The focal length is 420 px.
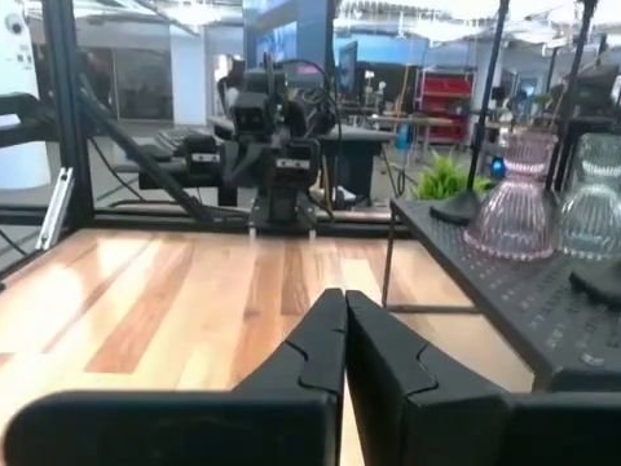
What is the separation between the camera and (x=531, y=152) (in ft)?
1.03

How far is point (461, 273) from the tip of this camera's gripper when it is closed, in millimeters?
206

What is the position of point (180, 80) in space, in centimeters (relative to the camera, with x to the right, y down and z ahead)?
(-121.6, -142.1, 390.2)

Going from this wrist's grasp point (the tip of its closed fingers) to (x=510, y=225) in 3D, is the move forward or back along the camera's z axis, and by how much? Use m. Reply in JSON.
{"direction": "forward", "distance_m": 0.210}

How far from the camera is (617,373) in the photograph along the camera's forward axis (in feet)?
0.62

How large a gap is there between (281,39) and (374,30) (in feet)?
10.38

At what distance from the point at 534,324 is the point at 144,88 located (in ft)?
13.95

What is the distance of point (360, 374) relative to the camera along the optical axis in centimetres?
8.1

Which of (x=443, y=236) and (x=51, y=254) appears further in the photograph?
(x=51, y=254)

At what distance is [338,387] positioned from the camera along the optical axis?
0.06 m

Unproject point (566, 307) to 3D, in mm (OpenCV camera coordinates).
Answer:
(150, 44, 248)

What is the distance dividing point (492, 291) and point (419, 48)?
4.25m

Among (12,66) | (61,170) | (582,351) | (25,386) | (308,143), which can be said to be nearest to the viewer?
(582,351)

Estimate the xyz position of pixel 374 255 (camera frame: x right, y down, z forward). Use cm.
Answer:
(10.3, 3.7, 68.3)

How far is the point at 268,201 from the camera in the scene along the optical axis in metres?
0.81

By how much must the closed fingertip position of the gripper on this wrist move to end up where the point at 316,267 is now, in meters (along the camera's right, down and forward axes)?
(-0.001, 0.032, 0.519)

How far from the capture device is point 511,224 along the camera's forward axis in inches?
12.58

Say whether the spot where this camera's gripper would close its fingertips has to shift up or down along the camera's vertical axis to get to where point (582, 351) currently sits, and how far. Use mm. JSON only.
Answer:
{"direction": "down", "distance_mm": 39}

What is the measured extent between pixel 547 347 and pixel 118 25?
14.416ft

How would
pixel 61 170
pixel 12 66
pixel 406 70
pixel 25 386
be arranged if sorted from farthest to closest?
pixel 406 70
pixel 12 66
pixel 61 170
pixel 25 386

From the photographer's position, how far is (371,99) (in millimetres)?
4110

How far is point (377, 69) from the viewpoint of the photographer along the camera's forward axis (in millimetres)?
4025

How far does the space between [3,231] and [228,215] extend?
390mm

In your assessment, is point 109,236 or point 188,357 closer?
point 188,357

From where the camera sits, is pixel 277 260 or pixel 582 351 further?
pixel 277 260

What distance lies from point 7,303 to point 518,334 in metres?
0.52

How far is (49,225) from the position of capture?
0.64m
